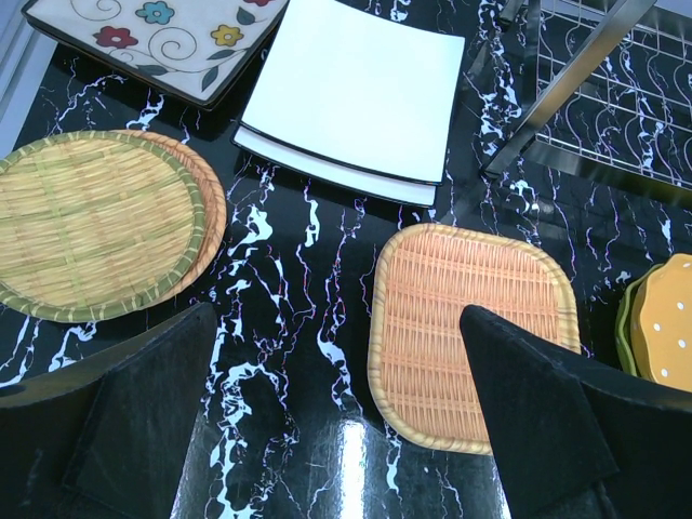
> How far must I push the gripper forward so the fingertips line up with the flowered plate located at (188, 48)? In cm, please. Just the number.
38.1
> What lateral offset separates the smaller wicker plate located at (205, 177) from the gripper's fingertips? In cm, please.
13.3 to the left
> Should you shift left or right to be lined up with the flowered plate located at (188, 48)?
left
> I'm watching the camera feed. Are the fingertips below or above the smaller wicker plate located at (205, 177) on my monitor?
below
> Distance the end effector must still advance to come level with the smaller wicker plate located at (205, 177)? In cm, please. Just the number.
23.5
